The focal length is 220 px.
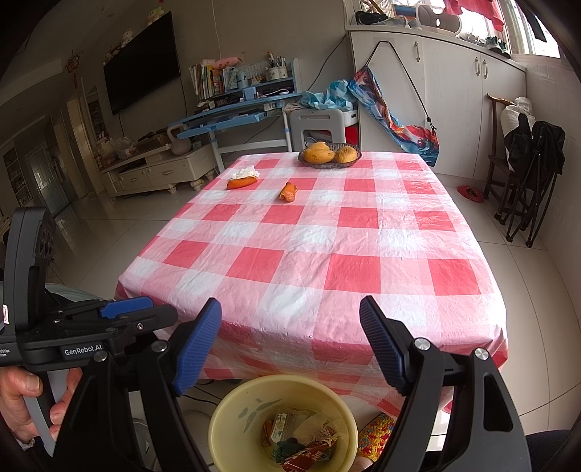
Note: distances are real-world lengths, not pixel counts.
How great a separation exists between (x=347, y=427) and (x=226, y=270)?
28.2 centimetres

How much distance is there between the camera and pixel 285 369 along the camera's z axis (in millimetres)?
274

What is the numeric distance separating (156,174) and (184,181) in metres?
0.332

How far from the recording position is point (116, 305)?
0.542ft

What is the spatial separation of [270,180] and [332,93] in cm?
96.1

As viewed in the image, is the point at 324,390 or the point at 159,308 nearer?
the point at 159,308

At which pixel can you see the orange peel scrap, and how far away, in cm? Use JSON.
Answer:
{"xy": [288, 192], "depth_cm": 36.6}

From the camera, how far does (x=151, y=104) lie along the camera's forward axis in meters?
1.552

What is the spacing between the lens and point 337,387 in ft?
0.946

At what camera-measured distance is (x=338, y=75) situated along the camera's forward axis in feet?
3.733

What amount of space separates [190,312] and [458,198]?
1475 millimetres

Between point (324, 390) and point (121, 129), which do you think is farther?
point (121, 129)

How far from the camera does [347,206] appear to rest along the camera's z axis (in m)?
0.335

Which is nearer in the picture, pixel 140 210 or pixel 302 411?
pixel 302 411

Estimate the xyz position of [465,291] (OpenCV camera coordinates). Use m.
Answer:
(0.180, 0.049, 0.172)

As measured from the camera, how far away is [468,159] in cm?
99.4

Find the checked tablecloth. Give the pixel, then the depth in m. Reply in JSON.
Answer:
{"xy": [312, 254], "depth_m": 0.261}

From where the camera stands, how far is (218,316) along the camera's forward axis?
110 millimetres

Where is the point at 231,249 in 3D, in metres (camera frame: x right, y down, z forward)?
(-0.077, 0.007, 0.291)
